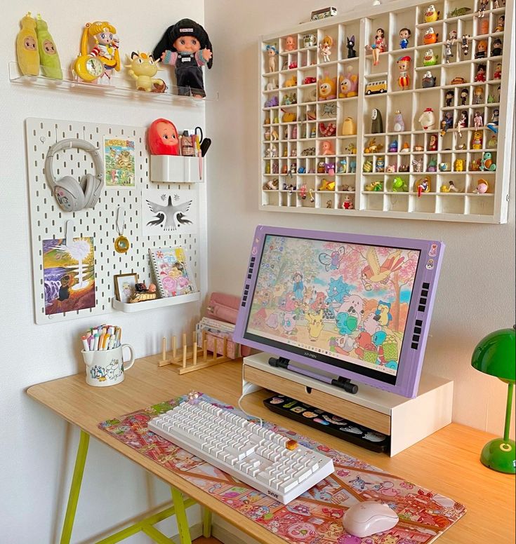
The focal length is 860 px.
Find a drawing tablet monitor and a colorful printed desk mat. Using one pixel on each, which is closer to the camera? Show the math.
Drawing tablet monitor: pixel (341, 303), depth ≈ 195.2 cm
Colorful printed desk mat: pixel (309, 505), depth ≈ 162.9 cm
Comparison: 162.9 < 195.2
Closer to the camera: colorful printed desk mat
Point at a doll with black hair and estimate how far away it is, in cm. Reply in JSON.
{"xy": [186, 55], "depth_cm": 239.8}
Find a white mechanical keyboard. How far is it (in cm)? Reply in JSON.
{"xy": [243, 449], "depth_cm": 175.9}
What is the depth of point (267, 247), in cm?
216.2
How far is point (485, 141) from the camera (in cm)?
186.3
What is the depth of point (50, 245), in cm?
220.8
